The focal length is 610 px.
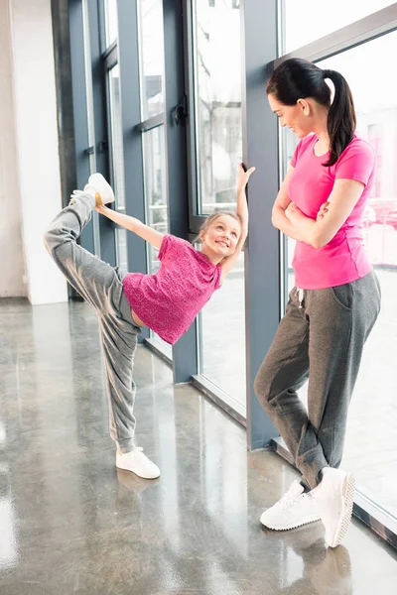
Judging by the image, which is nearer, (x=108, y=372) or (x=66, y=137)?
(x=108, y=372)

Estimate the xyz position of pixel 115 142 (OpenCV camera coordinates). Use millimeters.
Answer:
(-741, -1390, 5492)

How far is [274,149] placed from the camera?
2.51 meters

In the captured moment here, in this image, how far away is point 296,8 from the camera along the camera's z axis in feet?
7.92

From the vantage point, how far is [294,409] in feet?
6.61

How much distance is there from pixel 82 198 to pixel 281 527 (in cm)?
148

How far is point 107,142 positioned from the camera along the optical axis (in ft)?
18.2

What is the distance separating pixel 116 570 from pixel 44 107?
540 cm

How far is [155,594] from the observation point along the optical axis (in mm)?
1766

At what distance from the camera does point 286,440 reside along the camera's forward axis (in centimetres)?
203

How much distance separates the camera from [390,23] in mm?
1789

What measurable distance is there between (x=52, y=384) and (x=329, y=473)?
2.27 m

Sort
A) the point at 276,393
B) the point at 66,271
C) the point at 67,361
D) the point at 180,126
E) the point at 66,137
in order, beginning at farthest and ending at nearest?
the point at 66,137
the point at 67,361
the point at 180,126
the point at 66,271
the point at 276,393

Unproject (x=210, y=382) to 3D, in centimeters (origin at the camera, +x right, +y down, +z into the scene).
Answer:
(7, 49, 357)

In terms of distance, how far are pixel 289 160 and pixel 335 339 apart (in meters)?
1.04

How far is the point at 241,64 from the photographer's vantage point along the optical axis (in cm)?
248

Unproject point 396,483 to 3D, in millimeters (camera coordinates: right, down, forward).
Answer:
(702, 660, 2178)

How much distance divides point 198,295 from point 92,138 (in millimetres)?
4411

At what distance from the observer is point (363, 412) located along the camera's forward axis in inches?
95.3

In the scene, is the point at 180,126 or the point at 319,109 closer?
the point at 319,109

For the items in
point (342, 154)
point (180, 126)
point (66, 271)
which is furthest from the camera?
point (180, 126)

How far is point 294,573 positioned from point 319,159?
1236 mm

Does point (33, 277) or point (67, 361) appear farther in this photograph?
point (33, 277)
